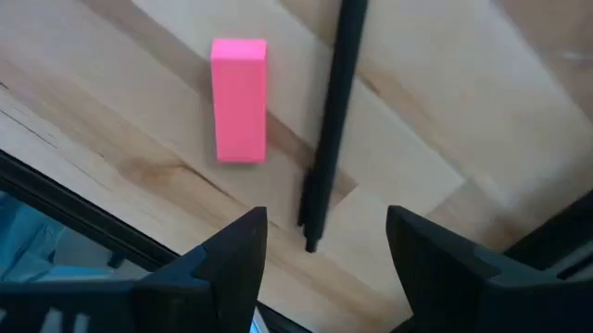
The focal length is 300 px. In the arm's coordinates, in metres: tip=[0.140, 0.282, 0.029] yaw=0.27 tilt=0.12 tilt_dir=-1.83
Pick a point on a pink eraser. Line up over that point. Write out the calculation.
Pink eraser: at (239, 100)
Where the gripper would land: (329, 175)
Gap right in the image ~ -0.039 m
Gap up in the image ~ 0.035 m
Image right, in the arm's axes = (cos(yaw), sin(yaw)) = (cos(0.27), sin(0.27)) = (0.964, 0.267)
Image up, in the arm's axes = (-sin(yaw), cos(yaw)) = (-0.267, 0.964)
Move = gap right * image right + gap up * image up = -0.039 * (0.964, 0.267) + 0.035 * (-0.267, 0.964) = (-0.047, 0.023) m
Goal = tip + move = (0.140, 0.282) + (-0.047, 0.023) = (0.093, 0.305) m
Distance to move = sqrt((-0.047)**2 + 0.023**2) = 0.052 m
Lined up already (within 0.02 m)? 0.052 >= 0.02, so no
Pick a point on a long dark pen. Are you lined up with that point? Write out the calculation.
Long dark pen: at (330, 115)
Where the gripper would land: (329, 175)
Gap right in the image ~ -0.001 m
Gap up in the image ~ 0.028 m
Image right, in the arm's axes = (cos(yaw), sin(yaw)) = (cos(0.27), sin(0.27)) = (0.964, 0.267)
Image up, in the arm's axes = (-sin(yaw), cos(yaw)) = (-0.267, 0.964)
Move = gap right * image right + gap up * image up = -0.001 * (0.964, 0.267) + 0.028 * (-0.267, 0.964) = (-0.008, 0.027) m
Goal = tip + move = (0.140, 0.282) + (-0.008, 0.027) = (0.132, 0.309) m
Distance to move = sqrt((-0.008)**2 + 0.027**2) = 0.028 m
Lined up (within 0.02 m)? 0.028 >= 0.02, so no
